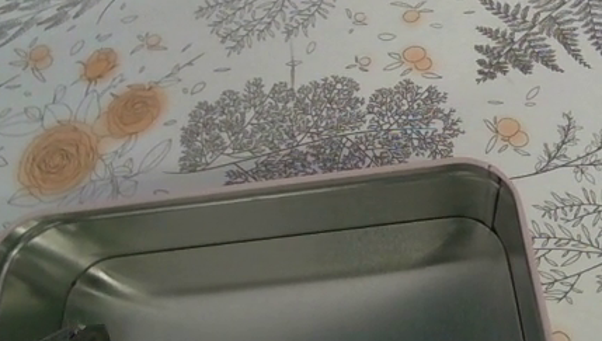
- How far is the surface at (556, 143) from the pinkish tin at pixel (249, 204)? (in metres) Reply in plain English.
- The straight-line distance between the surface at (556, 143) and the pinkish tin at pixel (249, 204) is 0.136 m.
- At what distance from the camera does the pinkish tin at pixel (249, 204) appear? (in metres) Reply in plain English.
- From the viewpoint of this photo, the pinkish tin at pixel (249, 204) is 0.214 m away.
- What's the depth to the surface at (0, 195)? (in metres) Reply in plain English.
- From the lens, the surface at (0, 195) is about 0.304 m away.
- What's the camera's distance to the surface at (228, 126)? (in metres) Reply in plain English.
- The depth of the surface at (228, 126) is 0.294 m.
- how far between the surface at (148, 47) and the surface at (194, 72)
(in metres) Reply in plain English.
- distance from the surface at (148, 47) to the surface at (194, 72) is roughly 0.034 m
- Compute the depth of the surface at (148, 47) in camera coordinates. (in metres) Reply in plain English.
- The range from the camera to the surface at (148, 47) is 0.328 m.
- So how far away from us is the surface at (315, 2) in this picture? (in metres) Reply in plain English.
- The camera sees the surface at (315, 2) at a depth of 0.319 m.
